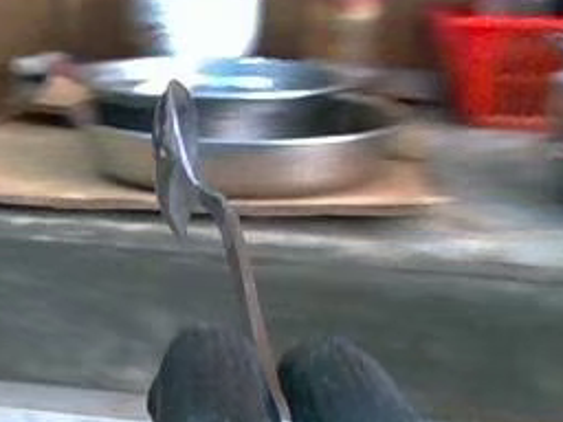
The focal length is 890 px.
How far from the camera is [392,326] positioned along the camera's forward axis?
38.7 centimetres

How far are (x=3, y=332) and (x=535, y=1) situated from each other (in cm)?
48.1

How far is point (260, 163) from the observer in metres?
0.422

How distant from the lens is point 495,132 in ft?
2.216

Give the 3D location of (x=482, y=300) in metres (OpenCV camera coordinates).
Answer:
(0.083, 0.038, 0.380)

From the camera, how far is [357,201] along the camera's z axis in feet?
1.383

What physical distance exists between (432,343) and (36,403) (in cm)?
18.6

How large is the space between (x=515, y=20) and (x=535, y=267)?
324 mm

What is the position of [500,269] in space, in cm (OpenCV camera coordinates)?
(9.0, 2.5, 38.4)

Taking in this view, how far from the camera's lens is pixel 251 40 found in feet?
2.761

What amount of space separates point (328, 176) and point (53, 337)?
0.150 m

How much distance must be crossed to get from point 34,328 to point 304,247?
130 millimetres

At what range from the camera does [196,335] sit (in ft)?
0.307

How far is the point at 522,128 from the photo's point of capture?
697 millimetres

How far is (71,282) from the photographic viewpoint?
0.395m

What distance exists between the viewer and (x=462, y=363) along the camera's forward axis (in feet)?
1.276

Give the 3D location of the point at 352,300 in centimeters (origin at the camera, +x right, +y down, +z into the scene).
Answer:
(3.0, 3.8, 38.5)
